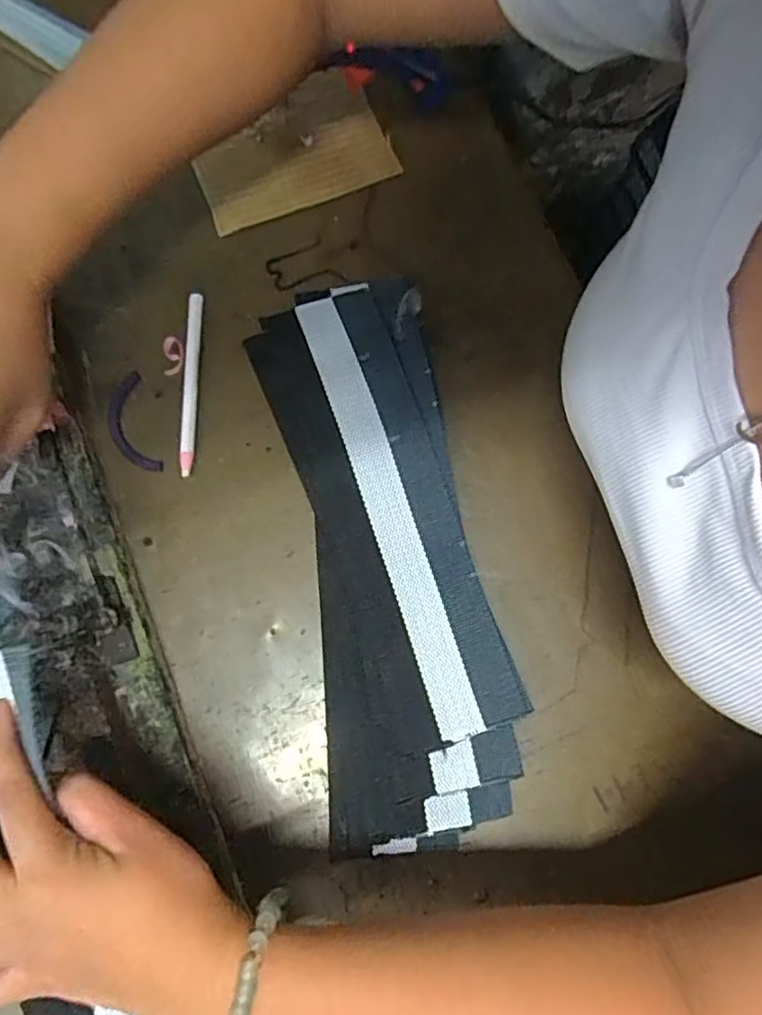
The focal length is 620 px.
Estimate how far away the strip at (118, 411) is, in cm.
39.8
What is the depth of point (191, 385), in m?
0.40
